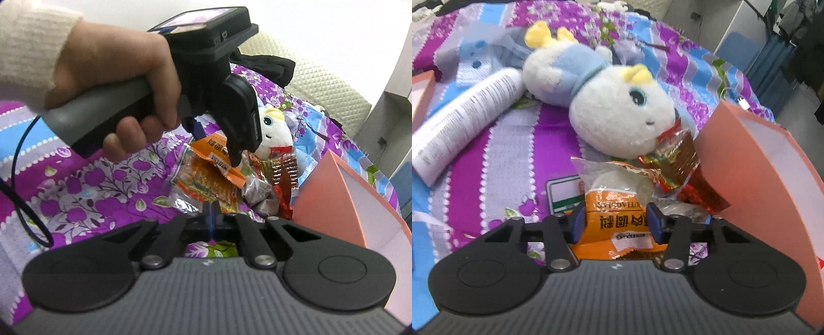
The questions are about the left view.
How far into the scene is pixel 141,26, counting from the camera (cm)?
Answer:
Looks like 137.7 cm.
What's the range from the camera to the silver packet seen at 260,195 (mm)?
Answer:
Around 254 mm.
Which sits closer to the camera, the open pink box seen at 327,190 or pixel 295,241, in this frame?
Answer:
Pixel 295,241 is closer to the camera.
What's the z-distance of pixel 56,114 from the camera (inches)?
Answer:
The camera is 3.4 in from pixel 56,114.
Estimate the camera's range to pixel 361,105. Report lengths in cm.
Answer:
It's 144.2 cm away.
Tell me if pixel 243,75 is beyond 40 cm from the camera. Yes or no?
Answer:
yes
